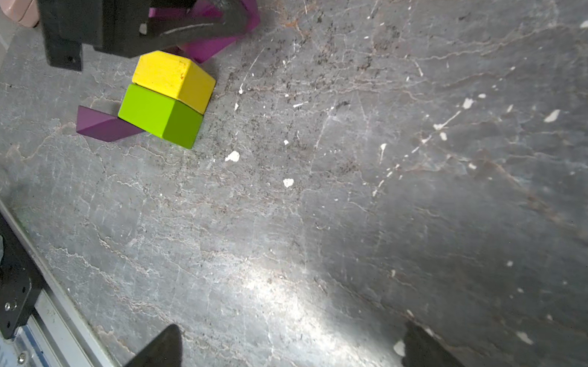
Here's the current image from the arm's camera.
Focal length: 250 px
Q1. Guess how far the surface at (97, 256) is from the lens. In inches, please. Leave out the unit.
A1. 9.6

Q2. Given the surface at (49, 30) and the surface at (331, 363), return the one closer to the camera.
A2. surface at (49, 30)

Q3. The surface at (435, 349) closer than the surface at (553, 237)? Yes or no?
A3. yes

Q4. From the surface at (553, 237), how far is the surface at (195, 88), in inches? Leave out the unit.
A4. 9.3

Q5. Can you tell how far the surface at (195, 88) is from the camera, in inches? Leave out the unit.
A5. 7.9

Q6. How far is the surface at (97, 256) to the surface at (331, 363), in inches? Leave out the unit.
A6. 9.2

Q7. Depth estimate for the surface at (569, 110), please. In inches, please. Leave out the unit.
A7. 4.9

